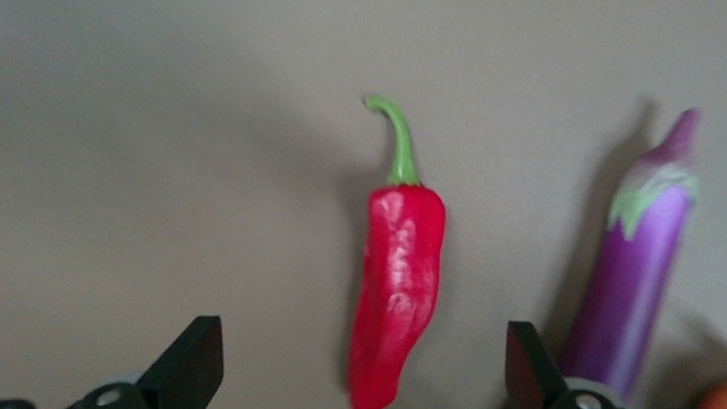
Estimate how much forward motion is left before the fingertips draw level with the red chili pepper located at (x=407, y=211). (in metres)

0.069

What's the lateral misalignment of the red chili pepper relative to the jaws? (in metres)

0.016 to the right

Vertical offset of the red chili pepper w.r.t. gripper axis, end-effector frame. (in metres)

0.035 up

